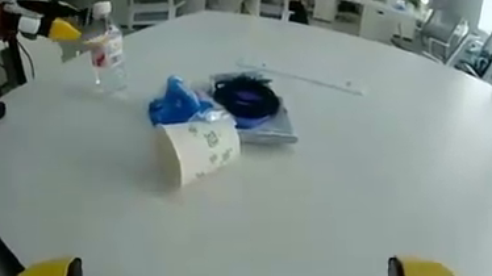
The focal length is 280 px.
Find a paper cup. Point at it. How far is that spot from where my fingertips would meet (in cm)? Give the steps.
Where the fingertips would meet: pixel (255, 256), depth: about 12.8 cm
Paper cup: pixel (195, 150), depth: about 29.1 cm
Ahead = object depth - fingertip depth = 29.1 - 12.8 = 16.3 cm
Right of the fingertips: about -5.1 cm
Down from the fingertips: about -4.7 cm
Total distance = sqrt(ahead^2 + right^2 + down^2) = sqrt(16.3^2 + (-5.1)^2 + (-4.7)^2) = 17.7 cm
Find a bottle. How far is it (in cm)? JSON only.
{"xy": [104, 41], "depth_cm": 41.6}
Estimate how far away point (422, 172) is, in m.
0.339
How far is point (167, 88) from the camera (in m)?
0.430
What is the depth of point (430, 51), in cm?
197.0
